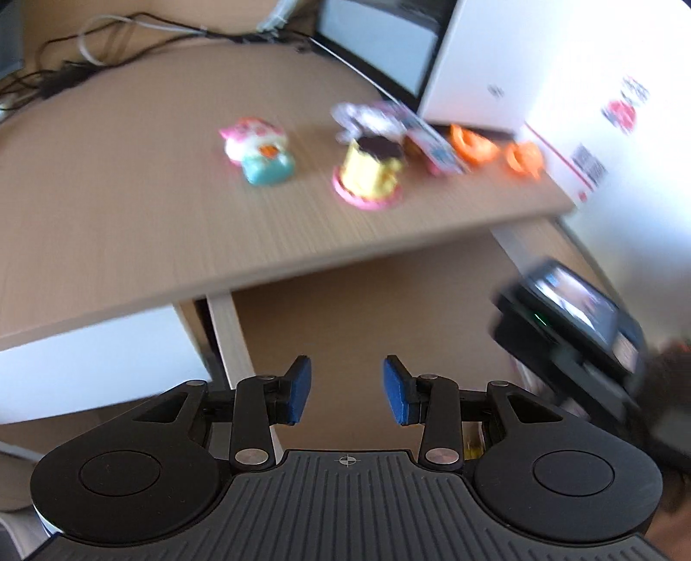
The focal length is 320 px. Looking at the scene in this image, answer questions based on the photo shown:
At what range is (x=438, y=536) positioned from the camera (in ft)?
0.127

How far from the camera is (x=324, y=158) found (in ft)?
0.896

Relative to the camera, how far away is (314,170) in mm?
259

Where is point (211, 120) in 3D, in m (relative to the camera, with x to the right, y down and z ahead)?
(-0.141, -0.176, 0.285)

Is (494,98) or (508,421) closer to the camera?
(508,421)

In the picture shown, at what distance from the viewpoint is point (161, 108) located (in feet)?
0.952

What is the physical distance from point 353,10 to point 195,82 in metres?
0.233

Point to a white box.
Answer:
[536,84]

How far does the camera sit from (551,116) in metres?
0.325

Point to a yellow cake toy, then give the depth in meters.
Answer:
(372, 173), 0.218 meters

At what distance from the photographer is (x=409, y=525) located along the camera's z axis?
1.64 inches

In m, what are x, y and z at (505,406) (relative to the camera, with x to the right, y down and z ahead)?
(0.044, 0.032, 0.076)

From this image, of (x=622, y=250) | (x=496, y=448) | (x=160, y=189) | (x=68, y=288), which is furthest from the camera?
(x=622, y=250)

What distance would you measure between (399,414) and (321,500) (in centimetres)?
5.9

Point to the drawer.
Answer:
(367, 311)

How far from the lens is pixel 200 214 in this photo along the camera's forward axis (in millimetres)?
211

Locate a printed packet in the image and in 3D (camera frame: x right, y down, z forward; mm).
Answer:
(428, 143), at (80, -141, 284)

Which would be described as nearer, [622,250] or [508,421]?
[508,421]

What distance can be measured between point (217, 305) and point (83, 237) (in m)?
0.130

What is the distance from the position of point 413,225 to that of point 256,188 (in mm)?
125

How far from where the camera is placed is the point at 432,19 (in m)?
0.217
